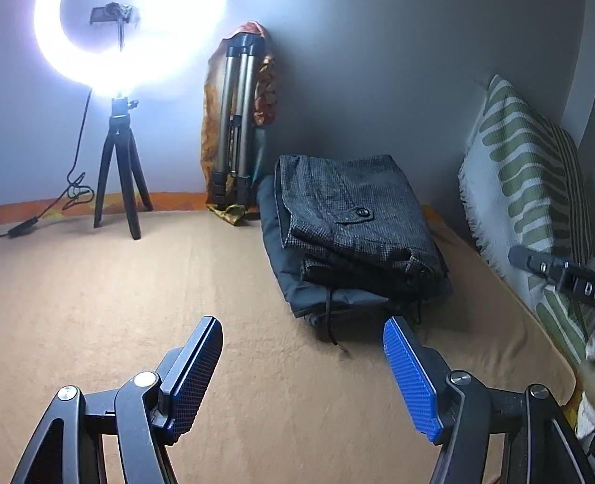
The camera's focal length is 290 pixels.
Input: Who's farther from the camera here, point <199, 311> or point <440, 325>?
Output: point <440, 325>
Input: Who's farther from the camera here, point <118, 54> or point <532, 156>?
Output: point <532, 156>
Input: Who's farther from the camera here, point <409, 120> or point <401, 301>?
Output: point <409, 120>
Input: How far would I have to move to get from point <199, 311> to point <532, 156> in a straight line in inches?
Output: about 29 inches
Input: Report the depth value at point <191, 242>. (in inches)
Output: about 16 inches
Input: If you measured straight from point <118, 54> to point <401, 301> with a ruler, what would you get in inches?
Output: about 19 inches
